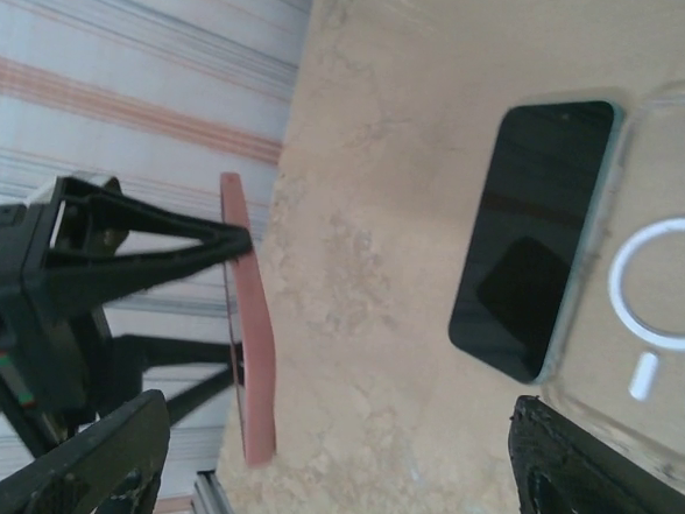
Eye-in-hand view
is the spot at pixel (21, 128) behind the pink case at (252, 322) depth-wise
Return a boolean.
True
